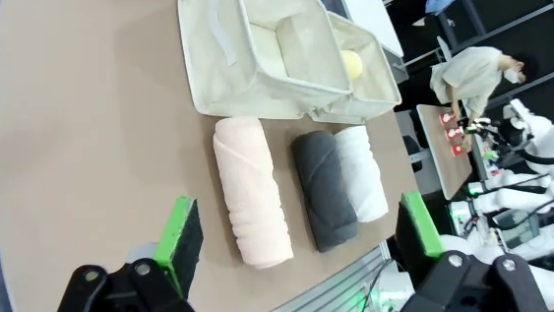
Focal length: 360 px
> With the pink towel at column 241, row 149 as reference, answer right or left: where is the dark grey towel at column 331, row 213 in the image?
right
> Is the pink towel at column 241, row 149 broader than 6 inches?
no
> Does the dark grey towel at column 331, row 213 come in narrower than 1.2 inches?
no
> The pink towel at column 241, row 149 remains still. In the picture, must the dark grey towel at column 331, row 213 travel down or up to get to it?
up
